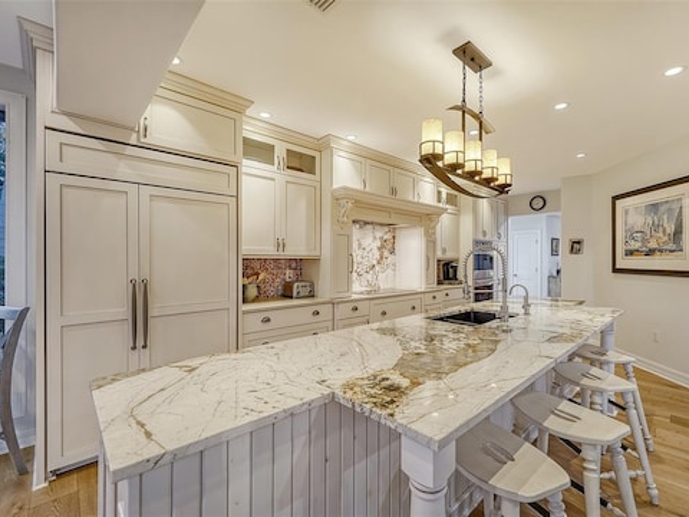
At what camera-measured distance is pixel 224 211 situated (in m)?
2.65

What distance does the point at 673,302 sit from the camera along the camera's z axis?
11.0ft

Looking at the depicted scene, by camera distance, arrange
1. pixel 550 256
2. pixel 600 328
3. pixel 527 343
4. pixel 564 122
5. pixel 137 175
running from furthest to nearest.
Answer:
pixel 550 256 > pixel 564 122 > pixel 137 175 > pixel 600 328 > pixel 527 343

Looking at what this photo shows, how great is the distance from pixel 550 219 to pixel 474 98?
5566 millimetres

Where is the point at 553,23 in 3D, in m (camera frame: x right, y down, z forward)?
(1.09, -1.21, 1.71)

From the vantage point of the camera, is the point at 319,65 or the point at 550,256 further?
the point at 550,256

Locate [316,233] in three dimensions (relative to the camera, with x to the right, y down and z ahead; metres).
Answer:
(-0.25, -0.25, 3.52)

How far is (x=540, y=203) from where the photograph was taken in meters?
5.77

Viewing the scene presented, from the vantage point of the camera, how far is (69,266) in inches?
83.8

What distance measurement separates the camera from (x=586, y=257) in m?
4.61

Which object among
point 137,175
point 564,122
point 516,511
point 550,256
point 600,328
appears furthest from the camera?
point 550,256

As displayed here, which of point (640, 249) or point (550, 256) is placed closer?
point (640, 249)

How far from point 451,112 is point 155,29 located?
2.15 meters

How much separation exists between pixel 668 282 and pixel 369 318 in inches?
128

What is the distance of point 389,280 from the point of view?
4623 millimetres

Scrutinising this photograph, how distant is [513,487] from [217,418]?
90 cm

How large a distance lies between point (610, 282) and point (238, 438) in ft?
16.4

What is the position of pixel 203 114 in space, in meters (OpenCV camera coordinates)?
(-0.97, -1.01, 2.58)

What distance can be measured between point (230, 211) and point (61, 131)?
99 cm

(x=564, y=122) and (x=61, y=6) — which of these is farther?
(x=564, y=122)

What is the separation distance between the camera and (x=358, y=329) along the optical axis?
196 centimetres

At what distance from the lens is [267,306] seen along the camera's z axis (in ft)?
9.69

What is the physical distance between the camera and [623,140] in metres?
3.33
